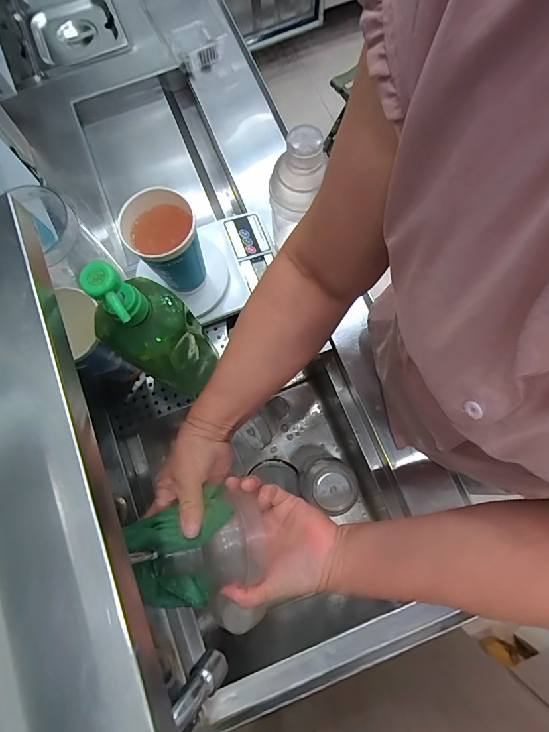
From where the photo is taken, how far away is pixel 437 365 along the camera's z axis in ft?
0.818

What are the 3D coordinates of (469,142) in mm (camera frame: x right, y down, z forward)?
(93, -107, 181)

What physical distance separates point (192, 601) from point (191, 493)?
10.0 centimetres

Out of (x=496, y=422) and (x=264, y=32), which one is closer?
(x=496, y=422)

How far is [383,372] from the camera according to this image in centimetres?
47.8

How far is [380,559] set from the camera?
32.5 centimetres

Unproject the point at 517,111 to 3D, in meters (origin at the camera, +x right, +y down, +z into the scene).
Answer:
(0.104, -0.109, 0.163)

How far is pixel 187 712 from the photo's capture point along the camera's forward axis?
261mm

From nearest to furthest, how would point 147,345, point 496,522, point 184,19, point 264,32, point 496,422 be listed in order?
point 496,422
point 496,522
point 147,345
point 184,19
point 264,32

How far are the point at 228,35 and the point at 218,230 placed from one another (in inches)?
15.18

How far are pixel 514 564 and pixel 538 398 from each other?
0.146 metres

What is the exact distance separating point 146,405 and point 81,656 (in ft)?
1.126

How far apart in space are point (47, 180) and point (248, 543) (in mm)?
680

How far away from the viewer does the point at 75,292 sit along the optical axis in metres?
0.428

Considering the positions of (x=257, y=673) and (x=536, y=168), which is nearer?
(x=536, y=168)

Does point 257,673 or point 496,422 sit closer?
point 496,422

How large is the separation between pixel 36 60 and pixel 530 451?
0.992 metres

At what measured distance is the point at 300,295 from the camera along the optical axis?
349 mm

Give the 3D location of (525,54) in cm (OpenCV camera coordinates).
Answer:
(10.1, -12.5, 15.3)

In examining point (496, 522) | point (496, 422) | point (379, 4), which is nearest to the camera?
point (379, 4)

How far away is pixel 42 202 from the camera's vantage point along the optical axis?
1.353 ft

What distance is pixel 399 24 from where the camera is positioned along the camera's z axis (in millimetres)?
183

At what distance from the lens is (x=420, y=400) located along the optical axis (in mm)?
392
